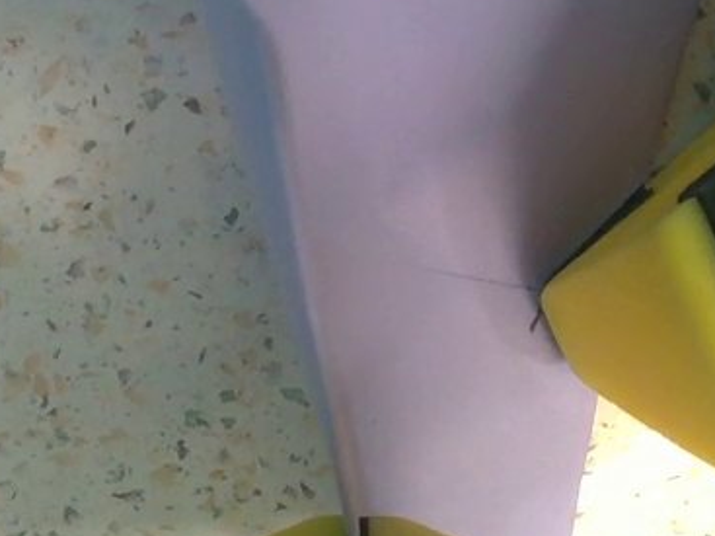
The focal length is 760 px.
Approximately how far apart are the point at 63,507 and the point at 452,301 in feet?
0.21

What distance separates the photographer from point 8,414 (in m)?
0.11

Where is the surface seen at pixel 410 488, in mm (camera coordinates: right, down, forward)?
(8, 33, 114)

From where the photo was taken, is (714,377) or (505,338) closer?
(714,377)

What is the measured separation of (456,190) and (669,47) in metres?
0.04

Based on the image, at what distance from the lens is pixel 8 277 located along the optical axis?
108 mm

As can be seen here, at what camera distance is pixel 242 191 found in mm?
110

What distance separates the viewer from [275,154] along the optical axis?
0.357 ft

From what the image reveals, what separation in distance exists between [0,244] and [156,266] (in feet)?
0.07

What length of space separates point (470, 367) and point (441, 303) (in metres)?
0.01

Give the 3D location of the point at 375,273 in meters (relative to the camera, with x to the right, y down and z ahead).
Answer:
(0.003, 0.001, 0.111)

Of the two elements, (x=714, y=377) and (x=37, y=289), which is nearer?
(x=714, y=377)

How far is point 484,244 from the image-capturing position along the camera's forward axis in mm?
112

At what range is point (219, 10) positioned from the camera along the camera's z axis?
0.351 ft

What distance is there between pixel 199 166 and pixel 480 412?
0.180 ft

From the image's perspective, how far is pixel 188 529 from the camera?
0.11 metres

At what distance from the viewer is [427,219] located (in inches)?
4.36

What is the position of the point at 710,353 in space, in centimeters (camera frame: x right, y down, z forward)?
(3.6, 0.9, 7.7)

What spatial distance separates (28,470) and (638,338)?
0.286ft

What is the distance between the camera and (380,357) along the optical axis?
0.11 meters

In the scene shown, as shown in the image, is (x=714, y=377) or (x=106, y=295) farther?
(x=106, y=295)
